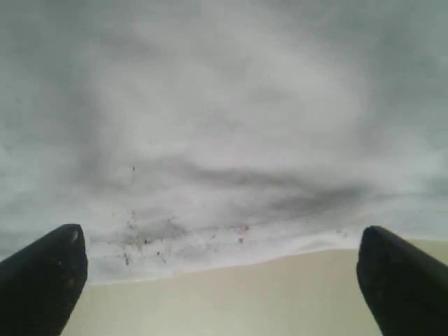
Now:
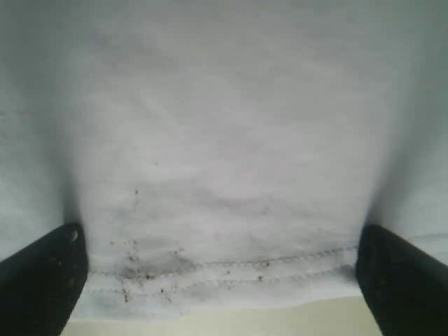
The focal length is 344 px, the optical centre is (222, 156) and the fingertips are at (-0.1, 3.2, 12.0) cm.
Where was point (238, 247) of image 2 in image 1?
[222, 214]
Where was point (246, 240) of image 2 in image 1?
[229, 207]
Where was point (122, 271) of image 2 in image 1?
[123, 238]
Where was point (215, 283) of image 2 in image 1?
[203, 246]
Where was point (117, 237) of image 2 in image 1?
[117, 209]
